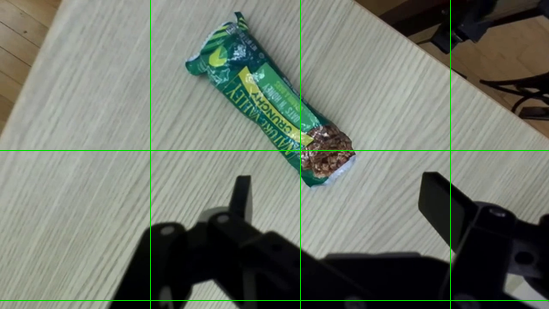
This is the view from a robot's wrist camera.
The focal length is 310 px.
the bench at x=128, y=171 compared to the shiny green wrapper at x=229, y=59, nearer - The shiny green wrapper.
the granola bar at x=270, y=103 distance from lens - 20.4 centimeters.
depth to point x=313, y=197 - 25.1 centimeters.
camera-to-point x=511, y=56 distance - 98.3 centimeters.
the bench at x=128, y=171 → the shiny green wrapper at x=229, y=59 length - 11.4 centimeters.
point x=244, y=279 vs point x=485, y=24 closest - Point x=244, y=279.
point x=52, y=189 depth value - 23.2 centimeters.
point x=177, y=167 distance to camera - 23.7 centimeters.
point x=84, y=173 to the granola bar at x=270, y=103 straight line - 14.9 centimeters.
